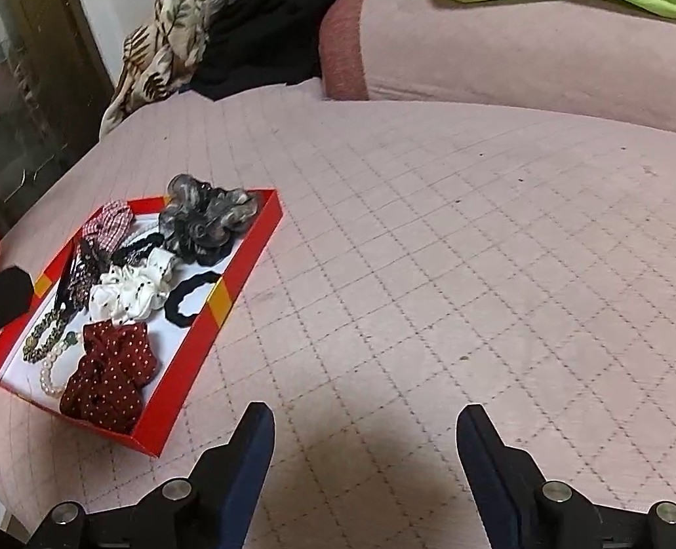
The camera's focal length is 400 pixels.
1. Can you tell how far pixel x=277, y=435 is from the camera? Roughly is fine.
23cm
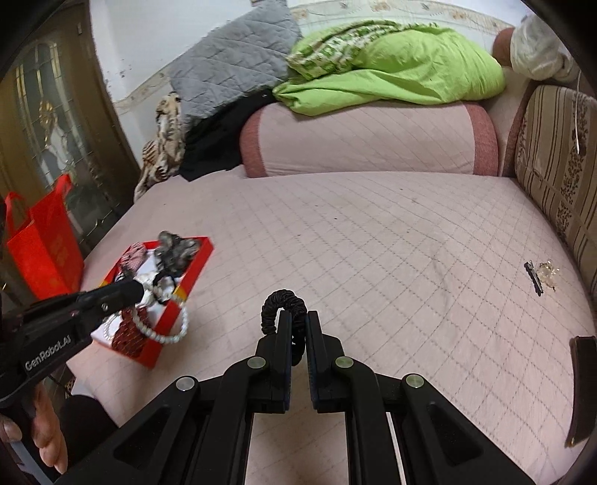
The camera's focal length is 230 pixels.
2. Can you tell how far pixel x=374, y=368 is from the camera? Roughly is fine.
21cm
